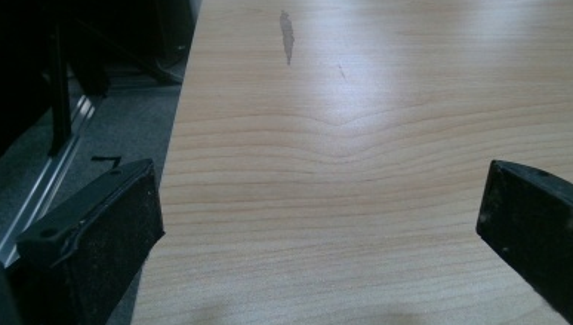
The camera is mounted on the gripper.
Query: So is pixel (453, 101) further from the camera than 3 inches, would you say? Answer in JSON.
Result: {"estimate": true}
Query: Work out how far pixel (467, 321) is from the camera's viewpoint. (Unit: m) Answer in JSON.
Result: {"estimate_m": 0.108}
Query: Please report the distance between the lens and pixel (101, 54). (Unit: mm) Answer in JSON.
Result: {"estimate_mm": 941}
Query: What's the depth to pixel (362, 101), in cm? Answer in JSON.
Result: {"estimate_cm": 19.1}
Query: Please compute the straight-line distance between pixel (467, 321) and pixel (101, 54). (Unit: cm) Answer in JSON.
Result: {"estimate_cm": 109.8}
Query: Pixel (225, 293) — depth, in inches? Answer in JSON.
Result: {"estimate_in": 4.4}
